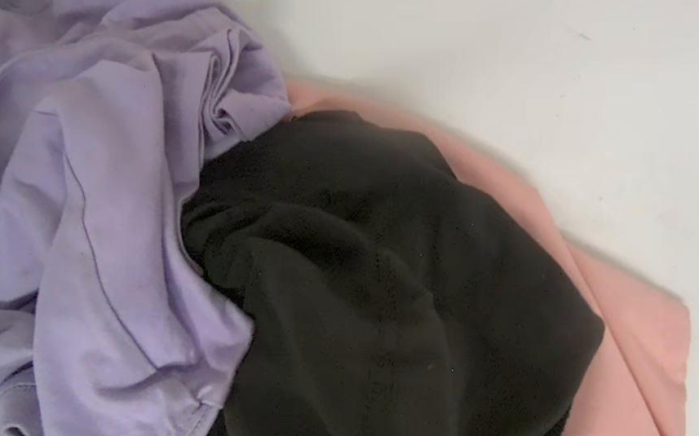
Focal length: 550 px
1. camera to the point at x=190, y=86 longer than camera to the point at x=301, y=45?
no
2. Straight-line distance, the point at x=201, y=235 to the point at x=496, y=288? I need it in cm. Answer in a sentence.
The straight-line distance between the point at x=201, y=235 and the point at x=496, y=288 is 14.7 cm.
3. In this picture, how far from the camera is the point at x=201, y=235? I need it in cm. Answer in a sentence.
From the viewpoint of this photo, the point at x=201, y=235 is 28.1 cm away.
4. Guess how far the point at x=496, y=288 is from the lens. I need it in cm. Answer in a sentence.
The depth of the point at x=496, y=288 is 26.2 cm.
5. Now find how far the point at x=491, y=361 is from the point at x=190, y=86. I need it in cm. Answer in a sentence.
The vector from the point at x=190, y=86 to the point at x=491, y=361 has a length of 20.4 cm.
